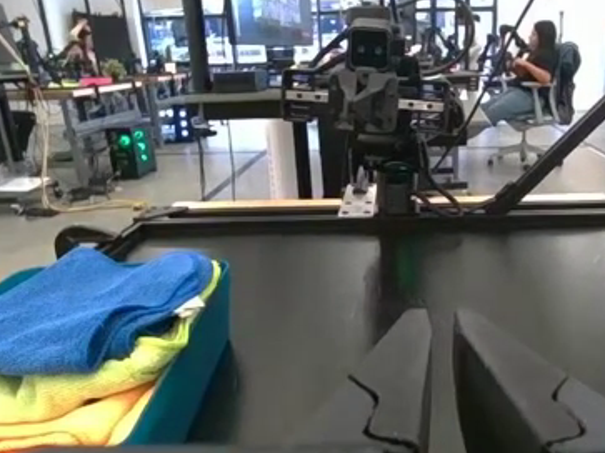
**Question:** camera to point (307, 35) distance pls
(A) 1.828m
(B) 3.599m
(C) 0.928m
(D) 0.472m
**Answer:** A

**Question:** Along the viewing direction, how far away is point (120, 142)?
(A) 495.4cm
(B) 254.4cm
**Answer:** A

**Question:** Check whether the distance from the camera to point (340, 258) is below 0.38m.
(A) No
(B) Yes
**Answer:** A

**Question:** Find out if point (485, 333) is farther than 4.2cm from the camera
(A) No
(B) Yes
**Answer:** B

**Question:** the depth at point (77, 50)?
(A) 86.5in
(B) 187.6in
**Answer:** B

